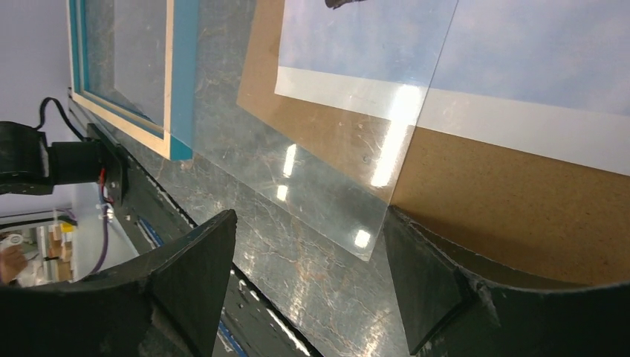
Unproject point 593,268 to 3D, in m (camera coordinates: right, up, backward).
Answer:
(0.088, -0.028, -0.099)

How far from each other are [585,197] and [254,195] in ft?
0.599

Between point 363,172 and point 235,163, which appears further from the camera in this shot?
point 235,163

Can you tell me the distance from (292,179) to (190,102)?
142 millimetres

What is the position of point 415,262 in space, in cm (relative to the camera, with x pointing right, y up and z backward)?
(3.3, -2.7, -10.3)

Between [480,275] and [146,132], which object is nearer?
[480,275]

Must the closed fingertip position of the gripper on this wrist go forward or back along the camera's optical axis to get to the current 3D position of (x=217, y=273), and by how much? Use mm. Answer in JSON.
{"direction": "back", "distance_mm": 33}

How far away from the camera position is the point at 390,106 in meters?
0.144

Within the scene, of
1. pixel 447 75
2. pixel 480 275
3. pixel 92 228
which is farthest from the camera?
pixel 92 228

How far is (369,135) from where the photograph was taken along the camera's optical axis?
0.153 meters

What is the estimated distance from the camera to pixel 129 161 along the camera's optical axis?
42.7cm

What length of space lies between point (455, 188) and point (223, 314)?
0.232 meters

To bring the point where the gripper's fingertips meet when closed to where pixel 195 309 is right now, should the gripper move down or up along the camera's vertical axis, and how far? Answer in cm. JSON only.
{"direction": "down", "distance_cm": 2.2}

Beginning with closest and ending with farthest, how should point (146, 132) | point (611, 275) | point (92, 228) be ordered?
point (611, 275)
point (146, 132)
point (92, 228)

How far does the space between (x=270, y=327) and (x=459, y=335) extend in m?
0.186

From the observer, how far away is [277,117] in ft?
0.658

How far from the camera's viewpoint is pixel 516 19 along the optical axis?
0.107m

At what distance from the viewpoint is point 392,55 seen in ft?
0.461

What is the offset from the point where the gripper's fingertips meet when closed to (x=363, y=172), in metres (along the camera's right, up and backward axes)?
(0.026, 0.020, -0.009)

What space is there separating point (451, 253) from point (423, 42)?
0.087 metres

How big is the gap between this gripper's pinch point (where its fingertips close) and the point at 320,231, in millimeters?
40

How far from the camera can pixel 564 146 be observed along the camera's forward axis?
10.2 cm

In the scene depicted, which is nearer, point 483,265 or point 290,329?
point 483,265

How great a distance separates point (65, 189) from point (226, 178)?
705 mm

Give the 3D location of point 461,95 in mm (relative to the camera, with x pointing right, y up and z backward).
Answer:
(57, 32, -122)

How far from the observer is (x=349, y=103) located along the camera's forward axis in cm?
15.9

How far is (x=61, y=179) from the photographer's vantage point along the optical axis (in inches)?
17.42
